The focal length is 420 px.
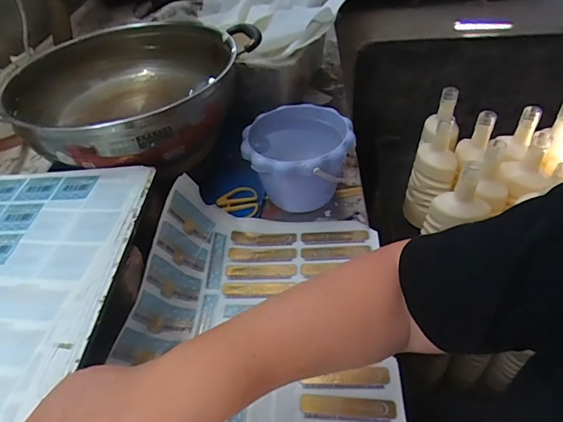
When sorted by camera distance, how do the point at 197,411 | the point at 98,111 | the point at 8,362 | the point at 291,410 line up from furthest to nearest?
the point at 98,111 > the point at 291,410 > the point at 8,362 > the point at 197,411

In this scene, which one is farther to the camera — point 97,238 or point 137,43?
point 137,43

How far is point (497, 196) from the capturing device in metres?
0.77

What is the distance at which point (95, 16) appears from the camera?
1.35m

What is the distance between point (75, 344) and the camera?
0.37 metres

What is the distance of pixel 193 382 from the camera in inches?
10.94

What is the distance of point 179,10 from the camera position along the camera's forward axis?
1.01 m

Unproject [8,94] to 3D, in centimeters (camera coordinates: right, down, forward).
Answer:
(-37.9, -16.2, 58.6)

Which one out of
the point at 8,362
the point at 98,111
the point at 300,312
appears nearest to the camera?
the point at 300,312

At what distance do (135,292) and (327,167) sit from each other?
281 mm

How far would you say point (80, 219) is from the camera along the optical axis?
47.4cm

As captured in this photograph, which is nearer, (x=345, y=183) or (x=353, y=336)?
(x=353, y=336)

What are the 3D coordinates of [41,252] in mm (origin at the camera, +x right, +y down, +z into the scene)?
(-253, 44, 445)

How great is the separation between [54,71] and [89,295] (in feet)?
1.35

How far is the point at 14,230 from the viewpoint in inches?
18.80

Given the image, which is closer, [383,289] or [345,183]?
[383,289]

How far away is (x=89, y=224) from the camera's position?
466 millimetres

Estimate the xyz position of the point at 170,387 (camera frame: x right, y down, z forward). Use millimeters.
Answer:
(-73, 115, 275)

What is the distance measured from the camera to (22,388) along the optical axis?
34.1 cm

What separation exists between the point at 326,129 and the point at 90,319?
41.9 cm

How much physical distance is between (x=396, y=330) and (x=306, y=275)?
0.717ft

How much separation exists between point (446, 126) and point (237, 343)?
0.67 metres

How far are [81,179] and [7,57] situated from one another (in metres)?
0.91
